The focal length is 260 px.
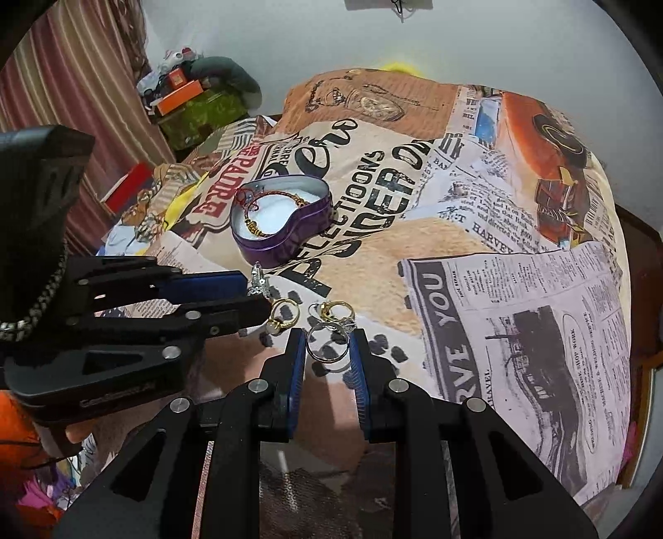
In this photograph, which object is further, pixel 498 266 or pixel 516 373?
pixel 498 266

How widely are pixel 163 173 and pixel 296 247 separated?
37.44 inches

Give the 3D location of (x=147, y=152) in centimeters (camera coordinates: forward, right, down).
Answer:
(132.7, -122.8, -84.9)

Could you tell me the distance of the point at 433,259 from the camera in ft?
0.592

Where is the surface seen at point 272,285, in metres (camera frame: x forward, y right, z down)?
(0.179, -0.036, 0.008)

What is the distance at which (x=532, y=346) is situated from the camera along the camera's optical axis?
0.461 ft

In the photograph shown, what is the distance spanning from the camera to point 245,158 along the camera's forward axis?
0.335 m

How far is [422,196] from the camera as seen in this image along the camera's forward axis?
0.820ft

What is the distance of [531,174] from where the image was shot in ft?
1.049

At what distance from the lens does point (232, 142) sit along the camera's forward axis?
91.2 centimetres

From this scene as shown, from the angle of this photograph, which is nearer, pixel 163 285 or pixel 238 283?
pixel 163 285

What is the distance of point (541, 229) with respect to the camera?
0.663 feet

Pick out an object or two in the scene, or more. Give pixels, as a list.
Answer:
- striped curtain [70,78]
- thin silver band [327,341]
- clear stone [343,324]

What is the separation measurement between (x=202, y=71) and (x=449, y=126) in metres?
1.444

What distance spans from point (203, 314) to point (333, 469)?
0.098 meters

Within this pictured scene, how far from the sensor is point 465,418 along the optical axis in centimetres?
5.9

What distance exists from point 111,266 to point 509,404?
260 mm

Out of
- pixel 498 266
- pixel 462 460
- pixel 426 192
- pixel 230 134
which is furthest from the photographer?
pixel 230 134
